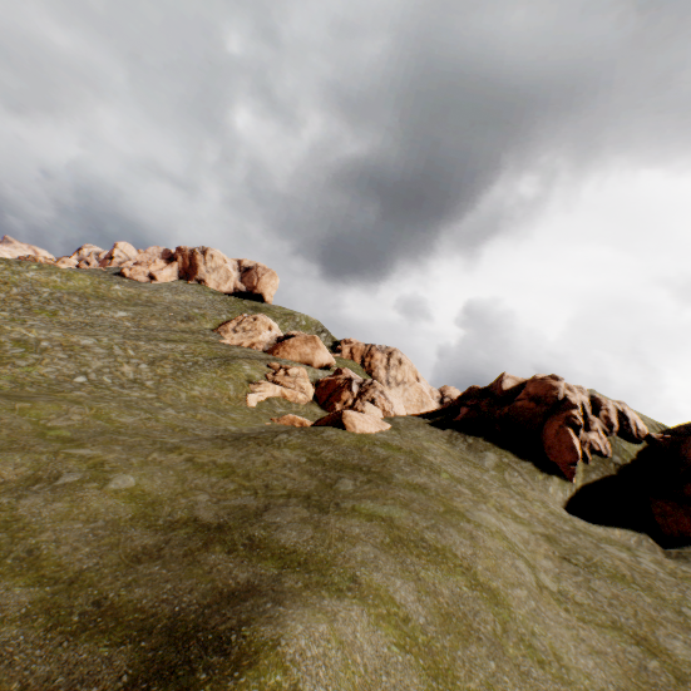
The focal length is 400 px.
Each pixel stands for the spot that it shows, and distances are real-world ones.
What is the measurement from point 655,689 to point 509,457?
1285 centimetres

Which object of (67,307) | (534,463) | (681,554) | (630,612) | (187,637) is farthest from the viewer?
(67,307)

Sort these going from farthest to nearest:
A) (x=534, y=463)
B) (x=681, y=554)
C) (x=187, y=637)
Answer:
(x=534, y=463) → (x=681, y=554) → (x=187, y=637)

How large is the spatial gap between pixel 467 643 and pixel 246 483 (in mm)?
8845

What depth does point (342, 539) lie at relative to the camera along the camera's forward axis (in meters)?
10.2

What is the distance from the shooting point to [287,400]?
137 ft

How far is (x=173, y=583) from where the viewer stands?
8.05 metres

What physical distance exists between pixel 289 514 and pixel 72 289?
219ft

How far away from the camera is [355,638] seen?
6.68m

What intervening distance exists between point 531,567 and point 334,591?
6952 mm

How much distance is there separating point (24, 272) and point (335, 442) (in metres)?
64.1

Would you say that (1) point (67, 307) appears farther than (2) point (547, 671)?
Yes

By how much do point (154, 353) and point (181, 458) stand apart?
2829 cm

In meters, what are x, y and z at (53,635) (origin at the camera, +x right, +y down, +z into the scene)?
(-4.54, 4.50, 6.63)

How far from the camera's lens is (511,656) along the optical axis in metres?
7.97

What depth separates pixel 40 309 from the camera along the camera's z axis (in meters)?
51.7

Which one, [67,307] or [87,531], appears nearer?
[87,531]

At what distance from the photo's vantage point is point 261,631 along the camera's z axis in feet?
20.4

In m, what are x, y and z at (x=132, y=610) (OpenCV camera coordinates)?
(-3.64, 4.53, 7.24)

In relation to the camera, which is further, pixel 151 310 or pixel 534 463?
pixel 151 310

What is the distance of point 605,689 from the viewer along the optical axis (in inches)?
323

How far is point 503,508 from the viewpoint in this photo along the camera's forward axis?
51.0ft

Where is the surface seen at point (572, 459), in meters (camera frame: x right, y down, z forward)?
(11.55, 5.79, 20.37)
